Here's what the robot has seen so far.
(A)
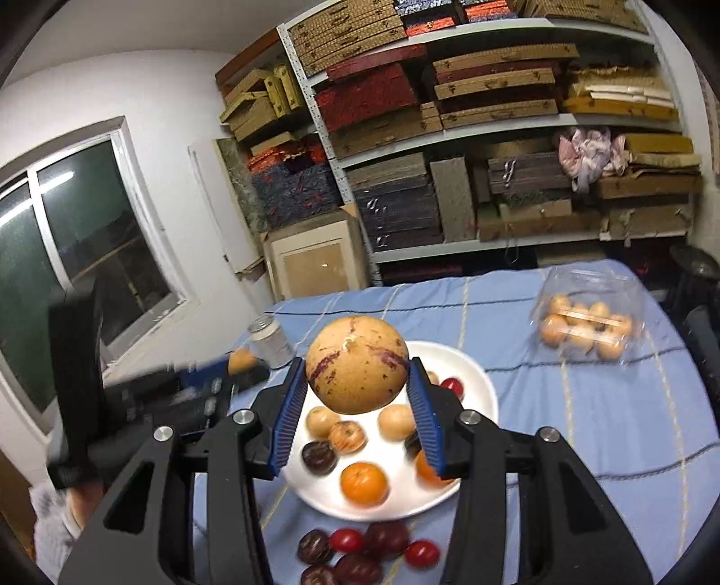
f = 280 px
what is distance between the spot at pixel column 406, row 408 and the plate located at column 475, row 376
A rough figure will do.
Roughly 4 inches.
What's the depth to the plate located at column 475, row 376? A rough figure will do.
Roughly 12 inches.
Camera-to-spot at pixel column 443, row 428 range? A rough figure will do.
Roughly 3 inches.
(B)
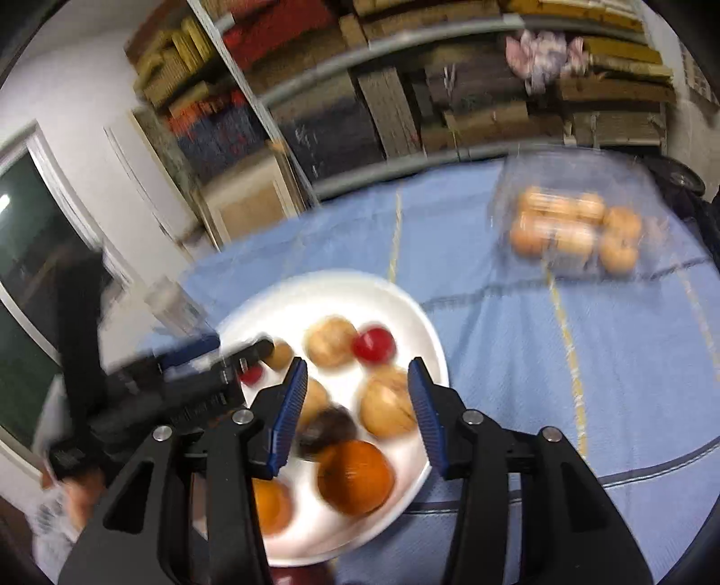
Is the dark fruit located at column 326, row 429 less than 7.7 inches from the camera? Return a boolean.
True
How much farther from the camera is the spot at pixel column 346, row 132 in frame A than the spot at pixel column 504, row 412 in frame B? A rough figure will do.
39 inches.
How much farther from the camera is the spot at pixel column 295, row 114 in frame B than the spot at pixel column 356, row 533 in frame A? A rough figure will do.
32 inches.
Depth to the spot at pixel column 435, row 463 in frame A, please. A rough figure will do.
Roughly 3 inches.
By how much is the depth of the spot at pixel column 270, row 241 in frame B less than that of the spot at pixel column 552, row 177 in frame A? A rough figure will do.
16 inches.
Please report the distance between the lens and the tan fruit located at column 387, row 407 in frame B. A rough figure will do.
Roughly 6 inches.
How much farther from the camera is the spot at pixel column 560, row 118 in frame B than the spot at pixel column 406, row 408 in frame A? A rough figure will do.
16 inches.
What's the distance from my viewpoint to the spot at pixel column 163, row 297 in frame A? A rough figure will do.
Roughly 48 inches.
